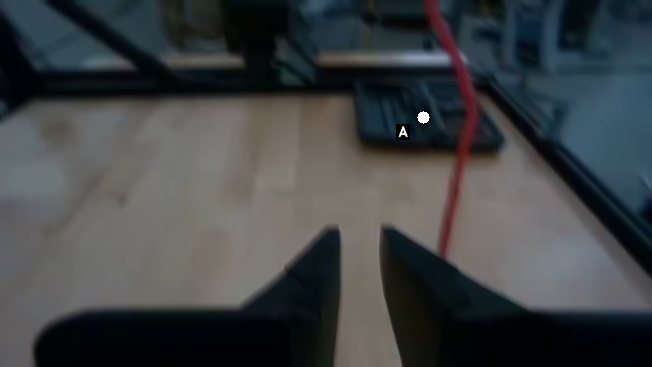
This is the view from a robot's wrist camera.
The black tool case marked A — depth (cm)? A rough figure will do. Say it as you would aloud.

forty-four centimetres

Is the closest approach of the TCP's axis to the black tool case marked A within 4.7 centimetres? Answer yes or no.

no

